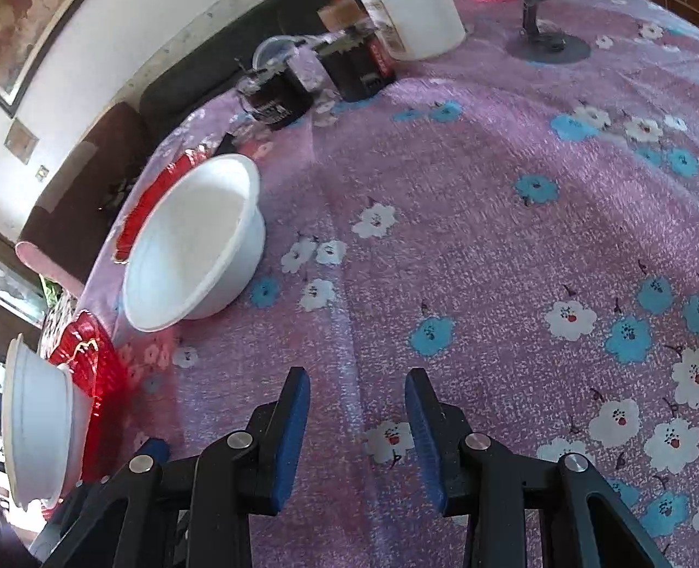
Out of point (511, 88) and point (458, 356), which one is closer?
point (458, 356)

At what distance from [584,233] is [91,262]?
1.50 metres

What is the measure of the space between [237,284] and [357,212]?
82mm

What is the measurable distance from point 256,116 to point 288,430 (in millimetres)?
327

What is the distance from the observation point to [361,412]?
0.13 metres

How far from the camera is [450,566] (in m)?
0.09

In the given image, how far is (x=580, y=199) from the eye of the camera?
0.13 meters

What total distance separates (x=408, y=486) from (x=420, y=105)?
241mm

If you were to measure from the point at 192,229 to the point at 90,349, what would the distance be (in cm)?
15.7

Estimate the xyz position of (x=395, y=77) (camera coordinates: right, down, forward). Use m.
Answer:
(0.041, -0.188, 0.260)

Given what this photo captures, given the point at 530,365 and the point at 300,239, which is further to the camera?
the point at 300,239

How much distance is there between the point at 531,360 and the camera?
0.372 feet

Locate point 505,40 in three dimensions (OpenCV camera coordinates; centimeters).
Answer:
(14.6, -23.3, 23.0)

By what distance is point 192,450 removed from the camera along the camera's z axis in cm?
16.3

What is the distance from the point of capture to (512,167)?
160 millimetres

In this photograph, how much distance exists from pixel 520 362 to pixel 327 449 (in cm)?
8.8

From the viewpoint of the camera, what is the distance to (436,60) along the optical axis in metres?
0.25

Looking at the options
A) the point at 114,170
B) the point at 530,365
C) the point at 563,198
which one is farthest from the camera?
the point at 114,170

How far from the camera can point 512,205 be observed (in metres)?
0.15

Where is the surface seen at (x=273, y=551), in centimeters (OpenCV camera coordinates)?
(-3.5, 12.3, 11.5)

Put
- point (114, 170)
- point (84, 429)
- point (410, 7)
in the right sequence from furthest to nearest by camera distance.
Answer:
point (114, 170), point (410, 7), point (84, 429)

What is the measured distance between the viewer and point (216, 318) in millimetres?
206

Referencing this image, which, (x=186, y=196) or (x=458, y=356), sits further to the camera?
(x=186, y=196)
